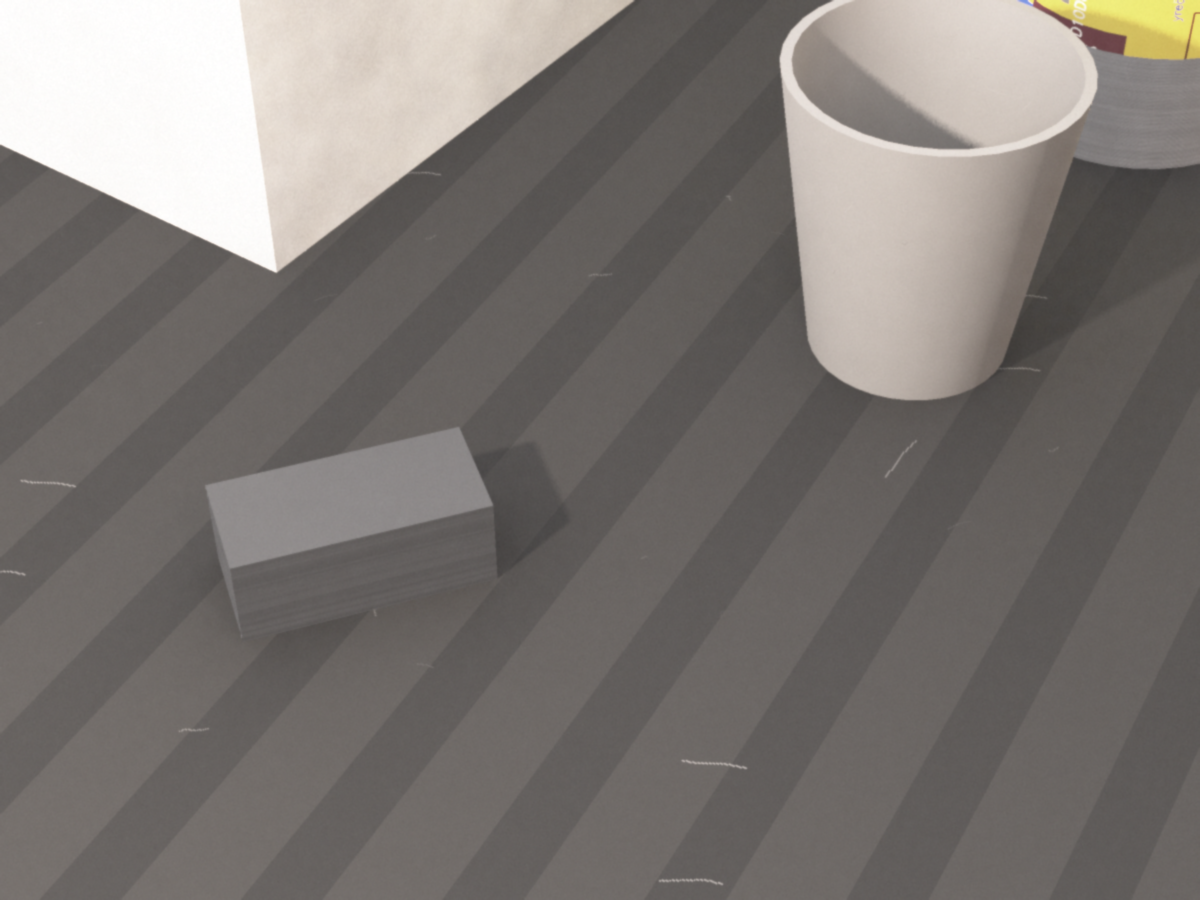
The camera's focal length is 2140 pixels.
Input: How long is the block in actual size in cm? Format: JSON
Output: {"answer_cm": 6.7}
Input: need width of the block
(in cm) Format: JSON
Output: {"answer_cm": 3.9}
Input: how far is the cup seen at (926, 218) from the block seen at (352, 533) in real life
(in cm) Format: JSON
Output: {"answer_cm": 16.3}
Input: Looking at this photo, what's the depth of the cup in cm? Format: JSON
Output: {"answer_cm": 53.7}
